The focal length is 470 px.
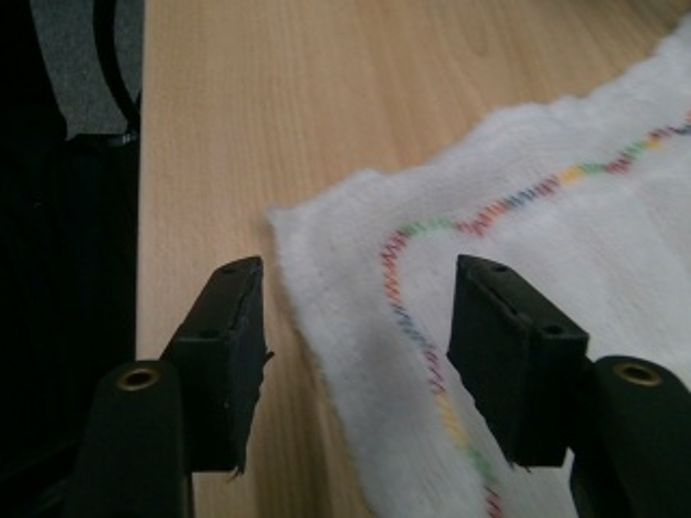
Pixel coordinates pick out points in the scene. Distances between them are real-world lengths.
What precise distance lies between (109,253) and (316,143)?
12.2 cm

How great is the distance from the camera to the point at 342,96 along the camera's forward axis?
16.7 cm

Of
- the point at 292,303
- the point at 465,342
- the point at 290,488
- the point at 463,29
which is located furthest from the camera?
the point at 463,29

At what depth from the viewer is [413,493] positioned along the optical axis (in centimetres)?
11.3

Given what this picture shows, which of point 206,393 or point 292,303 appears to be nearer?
point 206,393

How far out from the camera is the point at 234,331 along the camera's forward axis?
70 millimetres

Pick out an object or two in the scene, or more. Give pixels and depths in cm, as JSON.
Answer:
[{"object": "stitched hem", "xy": [404, 314], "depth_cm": 13.3}]

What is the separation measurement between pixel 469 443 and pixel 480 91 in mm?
122

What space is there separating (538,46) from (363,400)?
0.505 ft

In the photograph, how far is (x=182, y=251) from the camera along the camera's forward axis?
135 millimetres

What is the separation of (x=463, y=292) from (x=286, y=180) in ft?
0.257

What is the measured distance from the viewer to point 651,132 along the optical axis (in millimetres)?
172

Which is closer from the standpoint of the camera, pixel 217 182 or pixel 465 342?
pixel 465 342

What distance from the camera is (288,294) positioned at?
13.3 centimetres

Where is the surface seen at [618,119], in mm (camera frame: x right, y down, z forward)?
(98, -50, 173)

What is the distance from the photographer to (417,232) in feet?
0.476

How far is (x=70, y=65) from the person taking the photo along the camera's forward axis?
94.3cm

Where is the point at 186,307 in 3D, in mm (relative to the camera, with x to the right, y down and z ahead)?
(-44, 14, 128)
